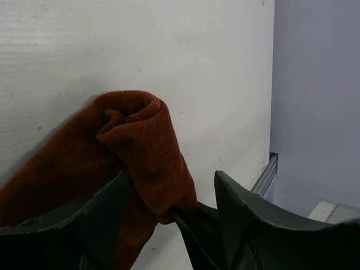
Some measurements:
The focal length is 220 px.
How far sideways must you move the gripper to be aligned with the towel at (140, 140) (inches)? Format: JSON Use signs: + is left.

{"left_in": 0.9}

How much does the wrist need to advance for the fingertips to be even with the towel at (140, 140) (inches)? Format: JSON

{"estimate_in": 0.8}

